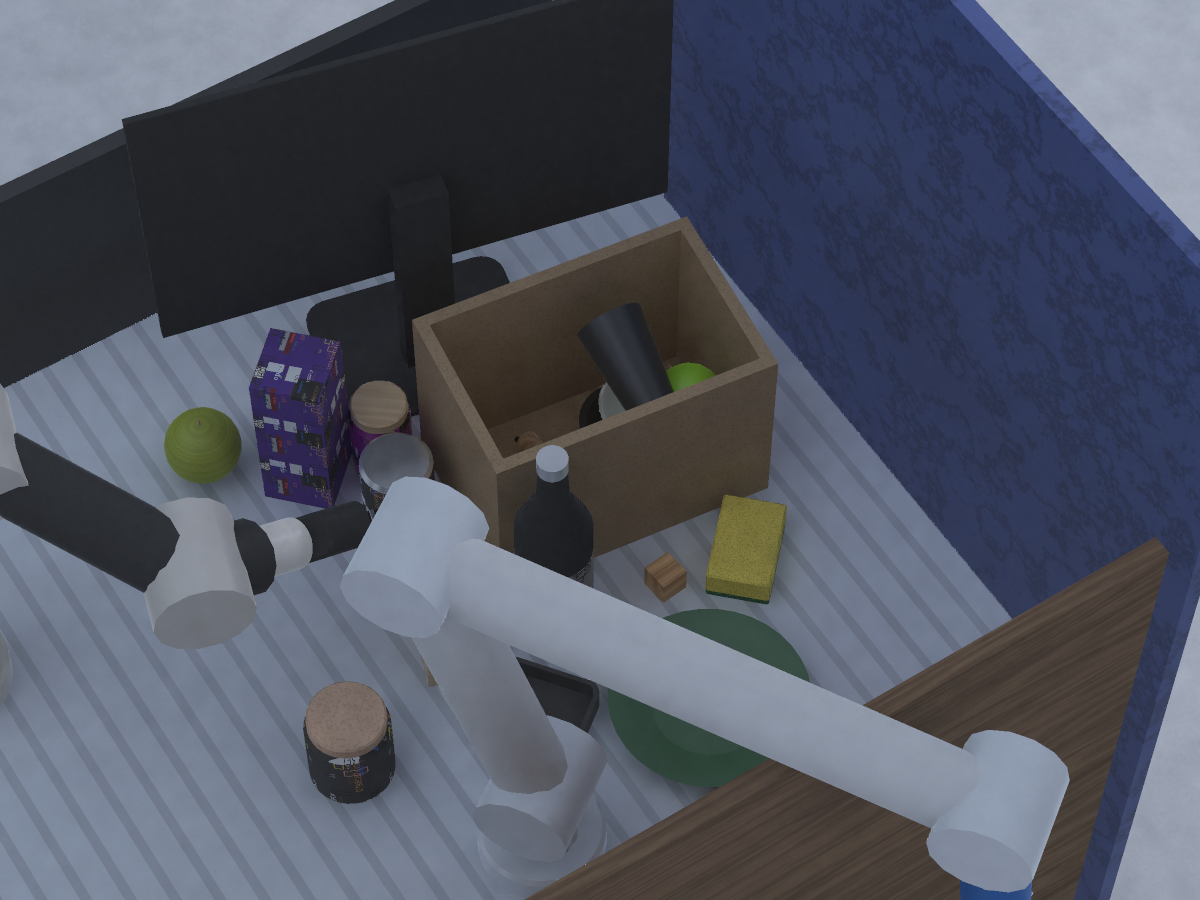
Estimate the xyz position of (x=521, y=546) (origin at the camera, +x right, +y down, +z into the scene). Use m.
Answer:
(-0.074, 0.091, 3.101)

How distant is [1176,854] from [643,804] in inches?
47.37

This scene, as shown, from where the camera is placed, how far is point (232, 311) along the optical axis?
10.798 feet

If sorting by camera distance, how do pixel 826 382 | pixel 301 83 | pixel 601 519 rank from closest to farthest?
pixel 301 83 < pixel 601 519 < pixel 826 382

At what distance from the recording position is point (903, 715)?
2.86 meters

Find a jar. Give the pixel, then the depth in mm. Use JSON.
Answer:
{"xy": [349, 742], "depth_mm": 3076}

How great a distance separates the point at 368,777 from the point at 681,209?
3.322 feet

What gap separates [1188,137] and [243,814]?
2180 millimetres

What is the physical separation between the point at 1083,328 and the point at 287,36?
2062 millimetres

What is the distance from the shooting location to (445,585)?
274.4 cm

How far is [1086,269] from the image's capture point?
305.0 centimetres

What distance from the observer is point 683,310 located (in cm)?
336.3

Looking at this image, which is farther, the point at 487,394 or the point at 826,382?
the point at 826,382

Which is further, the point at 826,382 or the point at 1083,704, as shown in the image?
the point at 826,382

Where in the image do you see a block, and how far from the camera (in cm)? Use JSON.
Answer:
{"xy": [665, 577], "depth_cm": 326.5}

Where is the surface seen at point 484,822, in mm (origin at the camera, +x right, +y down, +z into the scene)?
(-107, 344, 3025)

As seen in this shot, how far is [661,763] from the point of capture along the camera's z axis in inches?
124.61

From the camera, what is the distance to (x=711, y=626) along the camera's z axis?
128.06 inches

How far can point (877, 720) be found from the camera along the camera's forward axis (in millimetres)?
2758
